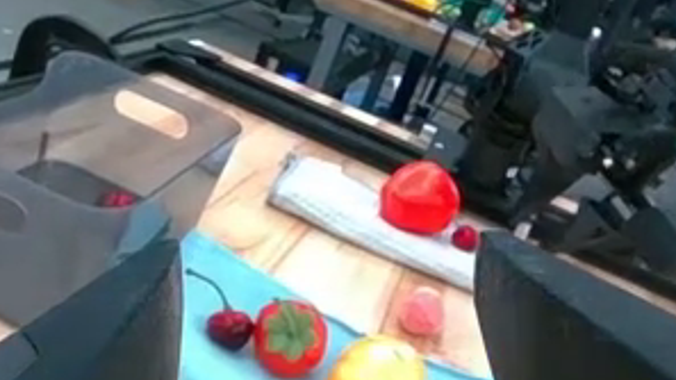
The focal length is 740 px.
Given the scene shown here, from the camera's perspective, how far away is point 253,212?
0.571m

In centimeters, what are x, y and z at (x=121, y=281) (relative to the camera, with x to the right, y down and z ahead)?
(-2.6, 1.1, 8.7)

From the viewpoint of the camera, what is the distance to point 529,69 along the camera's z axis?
67.8cm

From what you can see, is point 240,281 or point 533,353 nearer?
point 533,353

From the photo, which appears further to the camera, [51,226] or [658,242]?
[658,242]

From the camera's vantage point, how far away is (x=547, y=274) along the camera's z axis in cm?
9.3

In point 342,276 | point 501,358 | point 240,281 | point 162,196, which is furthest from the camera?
point 342,276

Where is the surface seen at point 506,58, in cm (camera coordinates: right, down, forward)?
(15.9, -12.8, 72.1)

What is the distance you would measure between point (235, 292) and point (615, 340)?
360 millimetres

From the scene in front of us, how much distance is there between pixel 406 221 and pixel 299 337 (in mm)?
239

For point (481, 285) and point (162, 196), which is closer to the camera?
point (481, 285)

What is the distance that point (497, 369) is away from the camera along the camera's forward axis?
0.339ft

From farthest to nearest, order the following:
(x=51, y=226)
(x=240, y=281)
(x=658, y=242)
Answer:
(x=658, y=242), (x=240, y=281), (x=51, y=226)

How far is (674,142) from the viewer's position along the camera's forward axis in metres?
0.507

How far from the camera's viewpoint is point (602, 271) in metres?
0.737

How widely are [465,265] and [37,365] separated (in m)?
0.545

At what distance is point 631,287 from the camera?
2.402 ft

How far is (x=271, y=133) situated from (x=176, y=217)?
330mm

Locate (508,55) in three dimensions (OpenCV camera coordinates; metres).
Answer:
(0.161, -0.130, 0.720)

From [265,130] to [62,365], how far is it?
689mm

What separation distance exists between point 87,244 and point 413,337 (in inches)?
9.51

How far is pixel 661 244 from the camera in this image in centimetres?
49.2

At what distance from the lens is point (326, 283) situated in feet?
1.689
